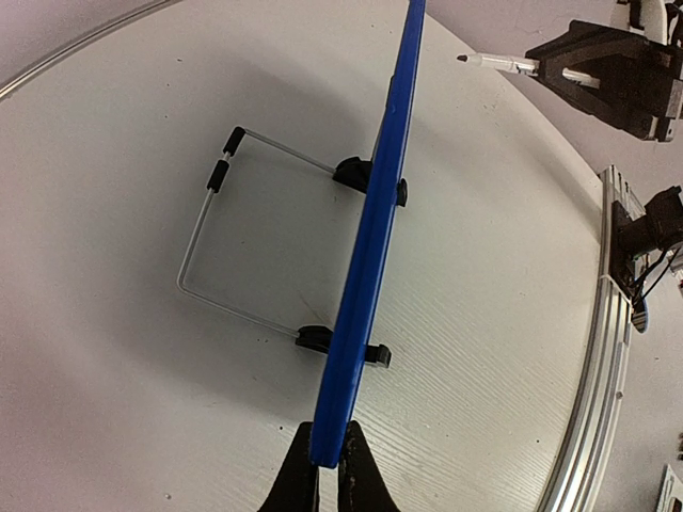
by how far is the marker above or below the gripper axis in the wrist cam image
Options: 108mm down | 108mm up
108mm up
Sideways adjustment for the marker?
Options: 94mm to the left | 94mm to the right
94mm to the right
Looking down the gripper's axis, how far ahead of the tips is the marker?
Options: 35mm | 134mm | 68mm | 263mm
134mm
